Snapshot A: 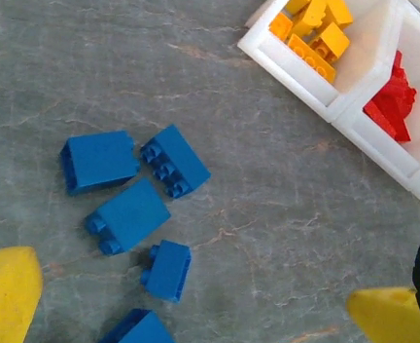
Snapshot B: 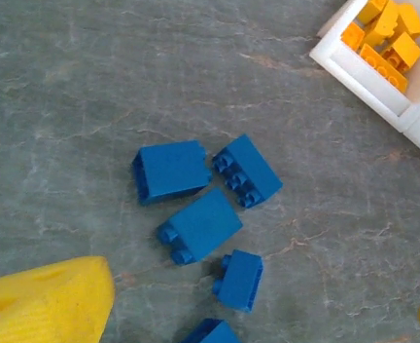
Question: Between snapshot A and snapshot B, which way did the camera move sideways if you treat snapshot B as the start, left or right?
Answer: Right

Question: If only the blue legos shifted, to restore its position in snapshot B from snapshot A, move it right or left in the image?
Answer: Right

